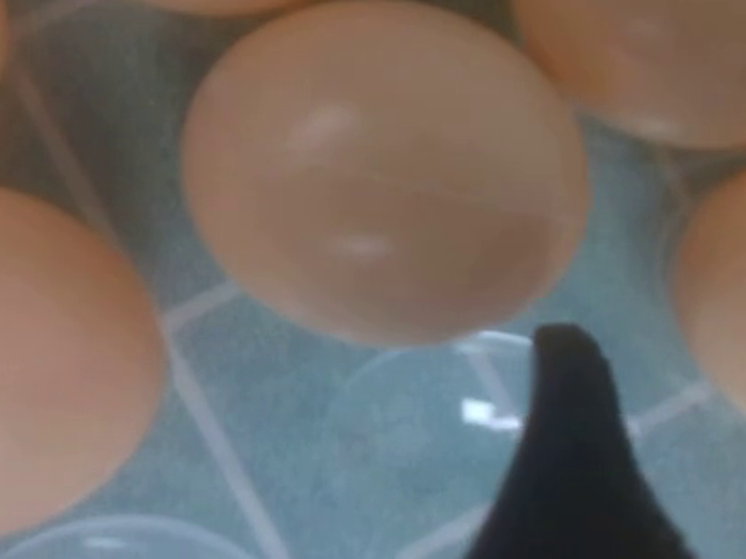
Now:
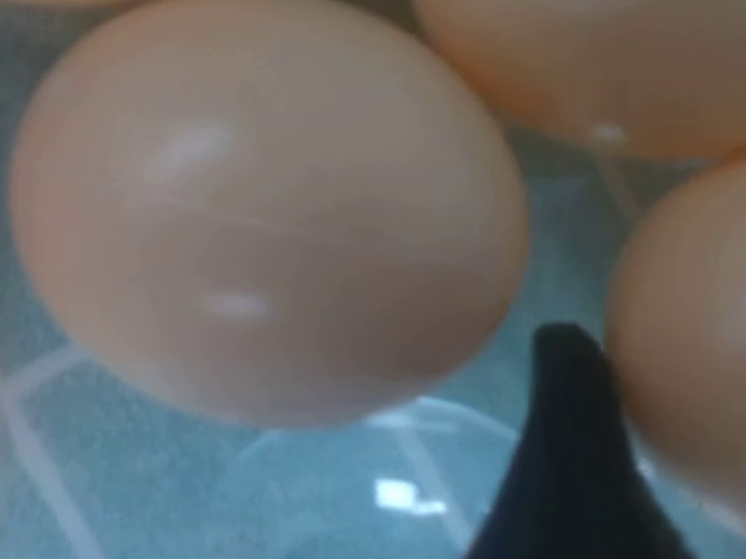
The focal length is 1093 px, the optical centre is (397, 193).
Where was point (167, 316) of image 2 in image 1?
[306, 251]
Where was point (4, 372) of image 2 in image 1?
[162, 308]
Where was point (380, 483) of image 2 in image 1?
[463, 403]
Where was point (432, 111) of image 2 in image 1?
[512, 94]
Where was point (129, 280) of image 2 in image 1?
[277, 223]
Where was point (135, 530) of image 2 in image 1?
[263, 440]
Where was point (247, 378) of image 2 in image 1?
[366, 301]
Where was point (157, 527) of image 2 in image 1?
[280, 438]
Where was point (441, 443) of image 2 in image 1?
[515, 368]
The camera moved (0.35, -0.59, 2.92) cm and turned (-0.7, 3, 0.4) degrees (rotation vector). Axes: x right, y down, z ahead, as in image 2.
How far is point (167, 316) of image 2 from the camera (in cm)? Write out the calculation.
Match in image 1: (306, 251)
Lens distortion: small
Corrected for the turn = (306, 251) rotated by (0.7, -3, -0.4) degrees = (249, 239)
Disparity in x = 249 − 167 = 82 px
Pixels from centre = 249 − 397 = -148 px
Depth = (focal length × move right − pixels from centre × move ahead) ÷ disparity = (1093 × 0.35 − (-148) × 2.92) ÷ 82 = (382.55 − (-432.16)) ÷ 82 = 814.71 ÷ 82 = 9.9 cm
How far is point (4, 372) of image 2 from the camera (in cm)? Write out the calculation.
Match in image 1: (162, 308)
Lens distortion: small
Corrected for the turn = (162, 308) rotated by (0.7, -3, -0.4) degrees = (102, 298)
Disparity in x = 102 − 4 = 98 px
Pixels from centre = 102 − 397 = -295 px
Depth = (focal length × move right − pixels from centre × move ahead) ÷ disparity = (1093 × 0.35 − (-295) × 2.92) ÷ 98 = (382.55 − (-861.4)) ÷ 98 = 1243.95 ÷ 98 = 12.7 cm
